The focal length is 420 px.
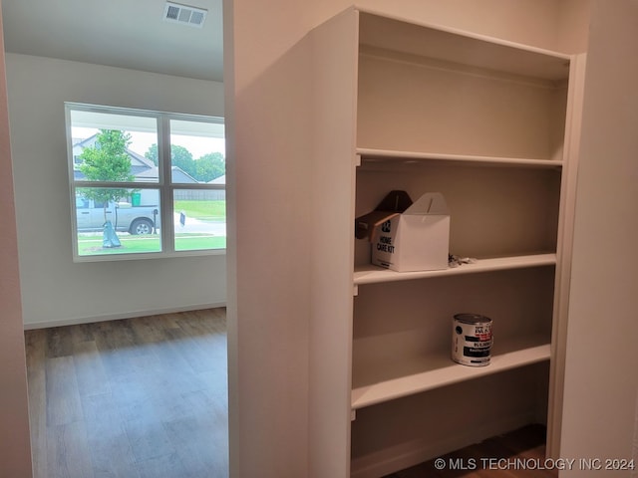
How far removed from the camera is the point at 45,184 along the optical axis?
166 inches

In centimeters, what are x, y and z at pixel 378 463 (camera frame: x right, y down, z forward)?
(30, 113, 212)

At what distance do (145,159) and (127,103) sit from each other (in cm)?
62

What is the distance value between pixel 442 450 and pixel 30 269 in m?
4.12

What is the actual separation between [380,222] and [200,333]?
3089 millimetres

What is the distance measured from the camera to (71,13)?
123 inches

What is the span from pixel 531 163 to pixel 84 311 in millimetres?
4470

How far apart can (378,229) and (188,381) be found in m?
2.14

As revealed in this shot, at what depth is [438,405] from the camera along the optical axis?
2.28 meters

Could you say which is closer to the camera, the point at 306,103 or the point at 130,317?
the point at 306,103

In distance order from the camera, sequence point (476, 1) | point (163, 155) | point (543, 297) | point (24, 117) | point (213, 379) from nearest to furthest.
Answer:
1. point (476, 1)
2. point (543, 297)
3. point (213, 379)
4. point (24, 117)
5. point (163, 155)

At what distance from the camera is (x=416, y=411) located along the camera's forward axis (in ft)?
7.27

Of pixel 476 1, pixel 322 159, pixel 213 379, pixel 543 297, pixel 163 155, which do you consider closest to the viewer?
pixel 322 159

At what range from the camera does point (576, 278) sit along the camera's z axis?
660 millimetres

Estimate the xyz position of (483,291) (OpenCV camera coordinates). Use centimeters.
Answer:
(92, 29, 235)

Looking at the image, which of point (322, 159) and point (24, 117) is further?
point (24, 117)

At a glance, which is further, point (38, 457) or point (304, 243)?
point (38, 457)

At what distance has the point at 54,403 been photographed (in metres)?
2.83

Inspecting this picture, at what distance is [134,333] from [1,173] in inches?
130

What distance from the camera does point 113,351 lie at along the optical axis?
3.78 metres

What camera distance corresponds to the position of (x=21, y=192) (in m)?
4.12

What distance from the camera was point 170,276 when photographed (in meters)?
4.93

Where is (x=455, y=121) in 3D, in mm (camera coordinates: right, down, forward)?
(684, -588, 2123)
